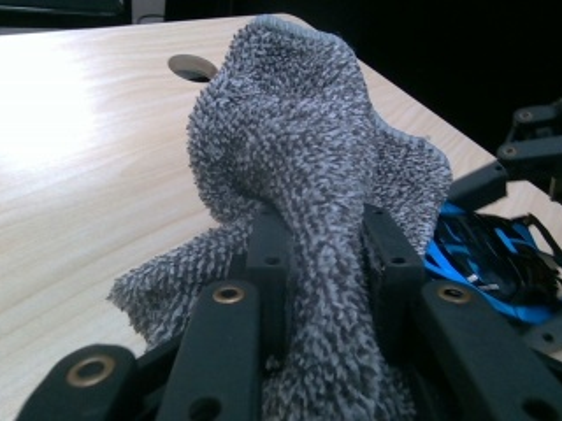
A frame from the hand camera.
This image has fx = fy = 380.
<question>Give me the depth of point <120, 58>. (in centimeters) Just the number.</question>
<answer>34</answer>
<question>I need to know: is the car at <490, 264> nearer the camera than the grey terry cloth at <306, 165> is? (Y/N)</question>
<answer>N</answer>
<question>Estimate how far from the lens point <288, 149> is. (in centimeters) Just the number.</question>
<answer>10</answer>
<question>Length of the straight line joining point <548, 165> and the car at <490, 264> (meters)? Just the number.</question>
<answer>0.06</answer>
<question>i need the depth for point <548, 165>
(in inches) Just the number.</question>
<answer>7</answer>
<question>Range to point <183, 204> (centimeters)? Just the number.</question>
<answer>26</answer>
